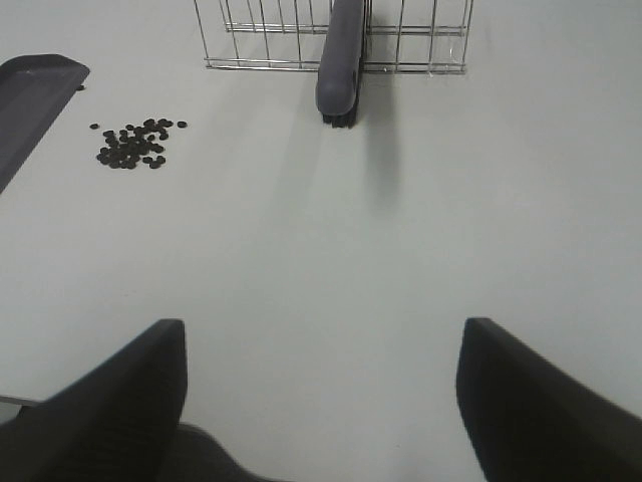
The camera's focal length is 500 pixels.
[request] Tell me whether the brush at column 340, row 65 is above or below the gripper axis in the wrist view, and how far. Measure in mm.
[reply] Up by 50 mm.
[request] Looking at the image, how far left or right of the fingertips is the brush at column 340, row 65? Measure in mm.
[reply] Right by 19 mm.
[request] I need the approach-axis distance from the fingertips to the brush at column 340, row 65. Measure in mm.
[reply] Around 268 mm.
